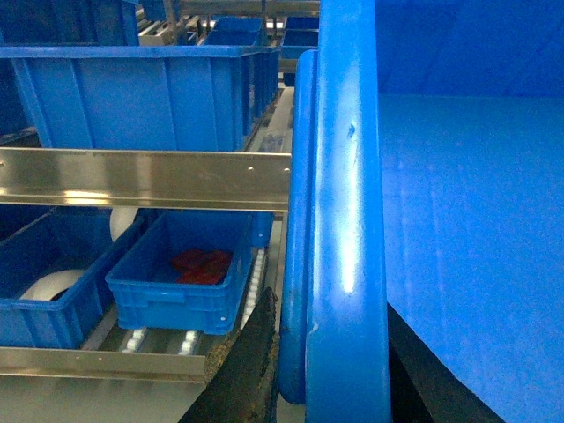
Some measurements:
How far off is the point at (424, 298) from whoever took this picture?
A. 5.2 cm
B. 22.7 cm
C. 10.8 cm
B. 22.7 cm
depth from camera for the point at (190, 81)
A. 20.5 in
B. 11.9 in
A. 20.5 in
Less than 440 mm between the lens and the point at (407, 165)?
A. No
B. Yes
B. Yes
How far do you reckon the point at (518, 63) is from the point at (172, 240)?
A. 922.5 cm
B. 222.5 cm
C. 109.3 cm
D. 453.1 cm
C. 109.3 cm
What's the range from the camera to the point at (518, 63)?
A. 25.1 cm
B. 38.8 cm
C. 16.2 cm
A. 25.1 cm
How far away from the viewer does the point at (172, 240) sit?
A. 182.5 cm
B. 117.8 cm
B. 117.8 cm
